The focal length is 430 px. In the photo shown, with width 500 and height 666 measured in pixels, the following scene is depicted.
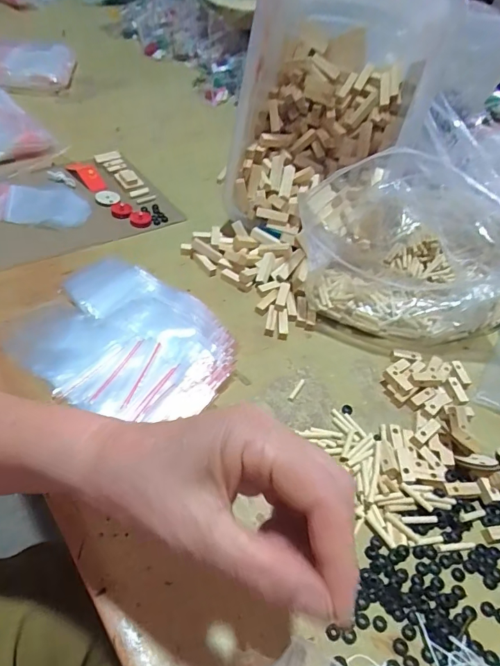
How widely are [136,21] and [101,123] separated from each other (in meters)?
0.66

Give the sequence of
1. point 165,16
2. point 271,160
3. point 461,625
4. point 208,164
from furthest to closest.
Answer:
1. point 165,16
2. point 208,164
3. point 271,160
4. point 461,625

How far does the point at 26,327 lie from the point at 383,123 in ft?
1.66

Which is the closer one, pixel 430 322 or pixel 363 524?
pixel 363 524

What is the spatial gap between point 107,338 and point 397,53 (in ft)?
1.89

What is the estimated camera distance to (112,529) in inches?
12.12

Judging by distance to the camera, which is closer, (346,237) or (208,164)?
(346,237)

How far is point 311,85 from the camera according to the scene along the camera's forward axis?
2.008 ft

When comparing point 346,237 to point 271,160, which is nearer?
point 346,237

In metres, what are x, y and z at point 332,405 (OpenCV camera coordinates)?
(0.080, 0.075, 0.434)

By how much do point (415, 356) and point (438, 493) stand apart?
15.8 centimetres

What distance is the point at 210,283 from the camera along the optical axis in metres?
0.55

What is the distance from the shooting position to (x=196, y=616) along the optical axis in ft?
0.92

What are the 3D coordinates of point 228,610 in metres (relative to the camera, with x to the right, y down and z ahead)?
(-0.016, 0.199, 0.287)

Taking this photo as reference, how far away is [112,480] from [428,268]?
531mm

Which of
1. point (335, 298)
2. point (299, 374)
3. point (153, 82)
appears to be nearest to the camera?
point (299, 374)

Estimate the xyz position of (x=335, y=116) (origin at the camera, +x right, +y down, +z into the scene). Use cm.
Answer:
(10.6, -27.9, 61.9)

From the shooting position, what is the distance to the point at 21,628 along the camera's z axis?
34.3 centimetres

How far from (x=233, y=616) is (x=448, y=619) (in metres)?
0.16

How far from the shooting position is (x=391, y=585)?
0.32 metres

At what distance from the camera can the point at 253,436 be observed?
0.566 ft

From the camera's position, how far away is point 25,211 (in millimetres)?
596

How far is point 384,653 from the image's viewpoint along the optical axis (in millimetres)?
288
